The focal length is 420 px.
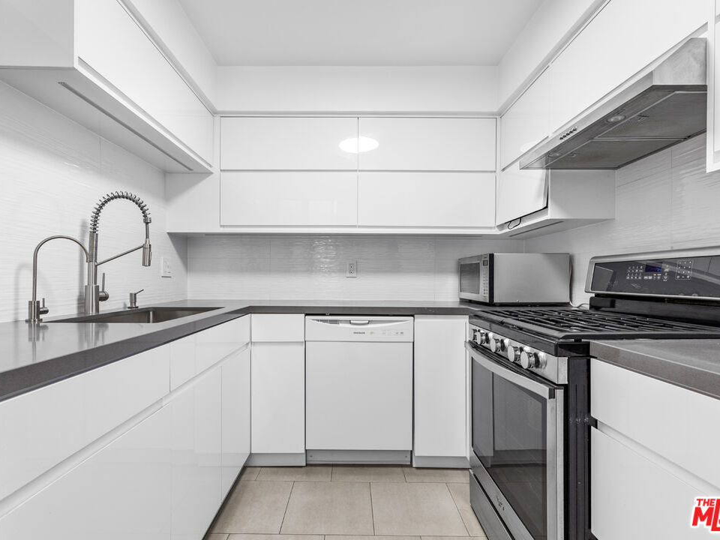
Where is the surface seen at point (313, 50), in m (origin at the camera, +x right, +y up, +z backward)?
(-0.25, 1.20, -2.30)

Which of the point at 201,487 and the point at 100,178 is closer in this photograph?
the point at 201,487

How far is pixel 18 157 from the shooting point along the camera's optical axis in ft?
4.38

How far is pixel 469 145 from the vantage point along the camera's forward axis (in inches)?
100

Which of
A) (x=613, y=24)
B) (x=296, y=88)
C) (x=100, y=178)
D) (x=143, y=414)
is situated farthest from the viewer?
(x=296, y=88)

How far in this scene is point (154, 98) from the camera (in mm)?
1700

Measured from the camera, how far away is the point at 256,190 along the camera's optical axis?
2518mm

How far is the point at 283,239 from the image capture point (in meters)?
2.83

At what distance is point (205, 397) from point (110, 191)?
1.06 meters

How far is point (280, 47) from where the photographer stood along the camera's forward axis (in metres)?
2.27

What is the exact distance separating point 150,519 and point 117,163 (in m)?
1.55

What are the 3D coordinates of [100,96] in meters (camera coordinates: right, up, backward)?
(-0.87, 0.58, -1.38)

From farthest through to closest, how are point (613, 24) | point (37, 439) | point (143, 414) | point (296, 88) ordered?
point (296, 88)
point (613, 24)
point (143, 414)
point (37, 439)

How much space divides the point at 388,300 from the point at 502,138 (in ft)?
4.01

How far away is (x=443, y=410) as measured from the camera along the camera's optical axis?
89.4 inches

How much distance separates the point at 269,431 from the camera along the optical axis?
7.37ft

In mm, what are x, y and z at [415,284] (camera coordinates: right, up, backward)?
(377, -99, -2869)

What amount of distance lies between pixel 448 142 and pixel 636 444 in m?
1.98

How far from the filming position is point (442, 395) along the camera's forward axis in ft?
7.45

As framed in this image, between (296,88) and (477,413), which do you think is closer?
(477,413)

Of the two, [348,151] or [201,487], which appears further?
[348,151]

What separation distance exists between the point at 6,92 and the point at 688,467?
1984 millimetres

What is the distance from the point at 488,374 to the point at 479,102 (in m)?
1.62
